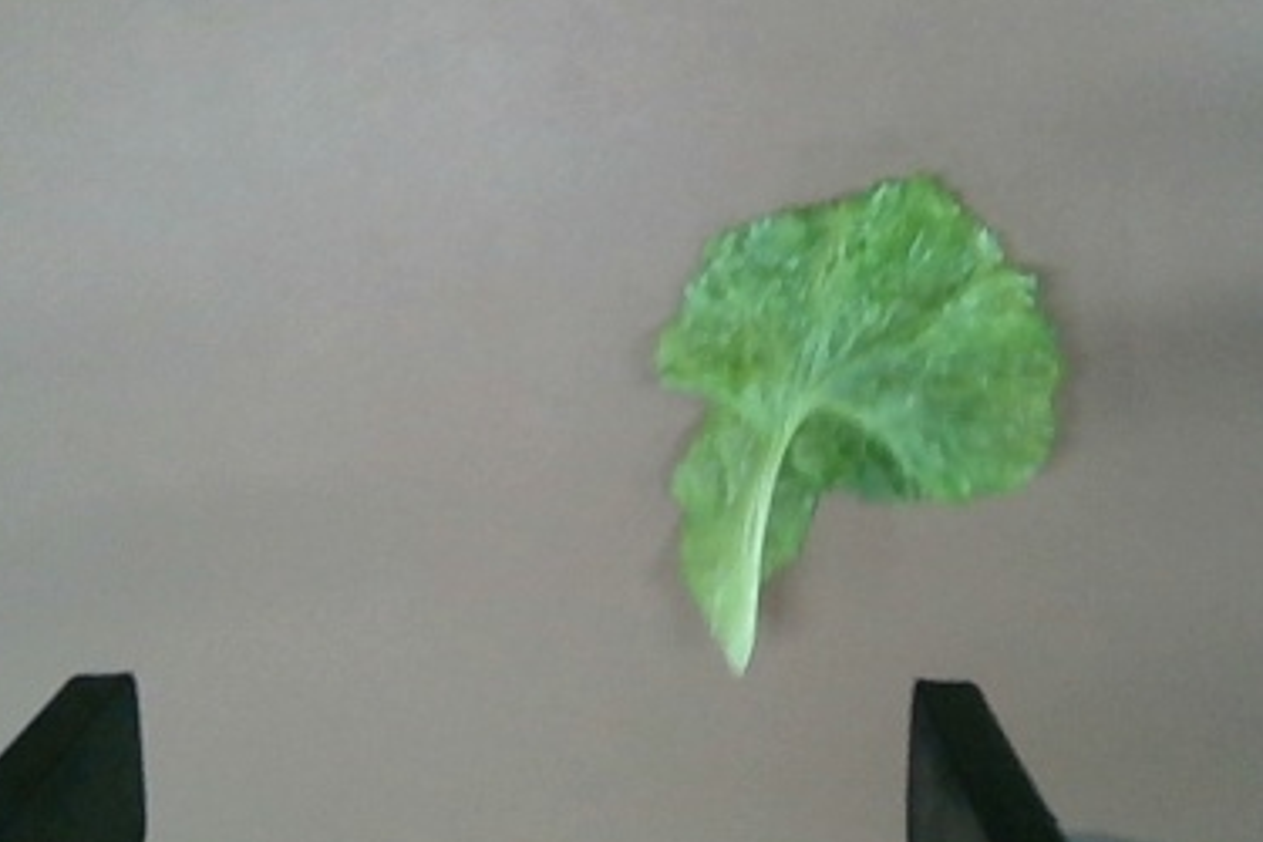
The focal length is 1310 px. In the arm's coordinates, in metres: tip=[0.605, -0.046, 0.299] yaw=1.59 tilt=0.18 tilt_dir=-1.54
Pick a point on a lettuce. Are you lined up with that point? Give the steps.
Lettuce: pixel (860, 338)
Going straight down, the gripper lands at: (732, 364)
Error right in the image ~ 0.043 m
Error up in the image ~ 0.010 m
Image right, in the arm's axes = (cos(yaw), sin(yaw)) = (cos(1.59), sin(1.59)) = (-0.019, 1.000)
Image up, in the arm's axes = (-sin(yaw), cos(yaw)) = (-1.000, -0.019)
Move = error right * image right + error up * image up = 0.043 * (-0.019, 1.000) + 0.010 * (-1.000, -0.019) = (-0.011, 0.043) m
Target = tip + move = (0.605, -0.046) + (-0.011, 0.043) = (0.594, -0.003) m
Distance to move = sqrt((-0.011)**2 + 0.043**2) = 0.044 m
Lined up (within 0.02 m)? 0.044 >= 0.02, so no
